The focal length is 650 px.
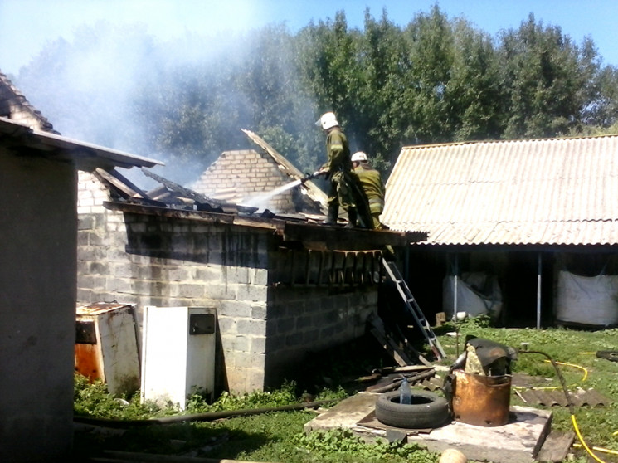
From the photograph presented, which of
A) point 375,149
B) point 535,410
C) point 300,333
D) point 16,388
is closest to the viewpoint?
point 16,388

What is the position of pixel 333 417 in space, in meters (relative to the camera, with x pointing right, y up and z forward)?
(0.27, -2.05, 7.19)

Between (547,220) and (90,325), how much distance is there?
12.5 metres

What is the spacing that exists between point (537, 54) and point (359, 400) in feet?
92.4

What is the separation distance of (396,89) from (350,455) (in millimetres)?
26016

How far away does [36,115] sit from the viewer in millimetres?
11500

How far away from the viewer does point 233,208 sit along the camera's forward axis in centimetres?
929

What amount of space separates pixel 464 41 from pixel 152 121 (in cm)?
1563

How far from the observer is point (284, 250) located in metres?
8.55

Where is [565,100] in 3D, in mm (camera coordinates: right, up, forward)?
(12672, 6459, 32250)

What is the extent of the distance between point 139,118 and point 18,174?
25382mm

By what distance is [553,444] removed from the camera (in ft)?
21.3

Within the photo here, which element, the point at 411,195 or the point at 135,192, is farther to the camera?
the point at 411,195

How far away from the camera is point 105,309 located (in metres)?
8.68

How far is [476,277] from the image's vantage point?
17.3 m

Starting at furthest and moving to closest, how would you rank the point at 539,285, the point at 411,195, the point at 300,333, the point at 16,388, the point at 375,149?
the point at 375,149 → the point at 411,195 → the point at 539,285 → the point at 300,333 → the point at 16,388

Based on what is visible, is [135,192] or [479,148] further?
[479,148]

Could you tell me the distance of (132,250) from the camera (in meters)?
9.20

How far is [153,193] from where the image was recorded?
11281 millimetres

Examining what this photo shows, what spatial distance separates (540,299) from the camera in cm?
1611

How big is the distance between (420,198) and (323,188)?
9.07 metres

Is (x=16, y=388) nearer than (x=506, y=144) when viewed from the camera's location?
Yes

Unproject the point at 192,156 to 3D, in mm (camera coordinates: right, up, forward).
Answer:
(-5441, 3517, 30562)
